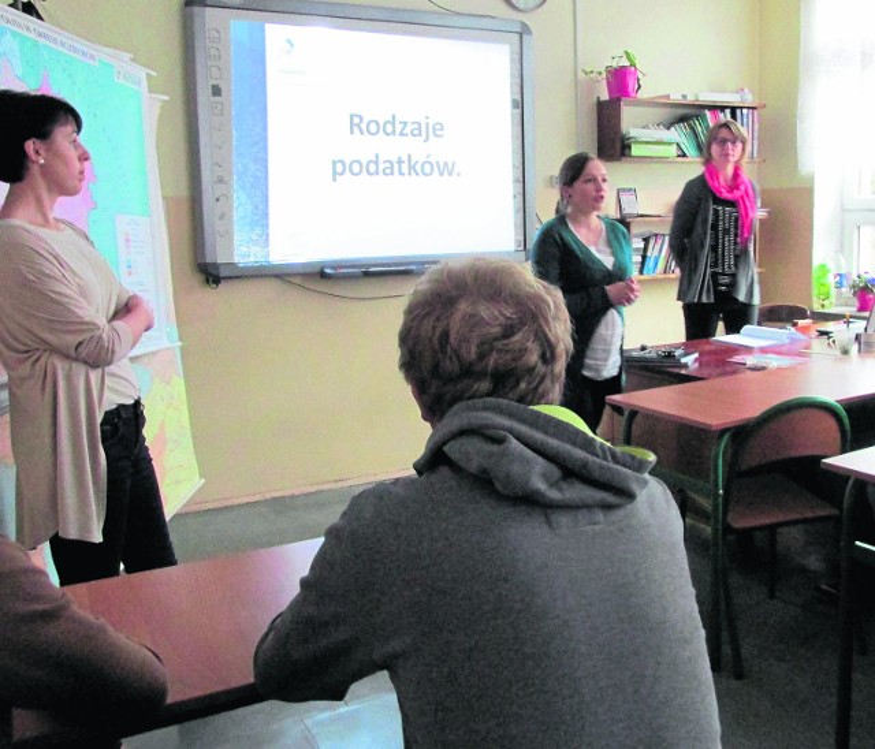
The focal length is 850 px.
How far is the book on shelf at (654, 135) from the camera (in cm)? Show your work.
Edge pixels: (623, 132), (677, 135)
True size ≈ 30.7 cm
Apparent size = sqrt((677 - 623)^2 + (135 - 132)^2) = 54 px
Distance from the camera = focal length * true size / apparent size = 850 * 30.7 / 54 = 483.2 cm
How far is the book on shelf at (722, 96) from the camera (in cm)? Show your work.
Edge pixels: (696, 97), (741, 97)
True size ≈ 27.0 cm
Apparent size = 741 - 696 = 45 px
Distance from the camera = focal length * true size / apparent size = 850 * 27.0 / 45 = 510.0 cm
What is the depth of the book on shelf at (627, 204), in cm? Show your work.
Edge pixels: (627, 187), (627, 218)
True size ≈ 17.7 cm
Apparent size = 218 - 187 = 31 px
Distance from the camera = focal length * true size / apparent size = 850 * 17.7 / 31 = 485.3 cm
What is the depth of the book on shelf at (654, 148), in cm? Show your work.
Edge pixels: (625, 149), (678, 150)
True size ≈ 30.2 cm
Apparent size = sqrt((678 - 625)^2 + (150 - 149)^2) = 53 px
Distance from the camera = focal length * true size / apparent size = 850 * 30.2 / 53 = 484.3 cm
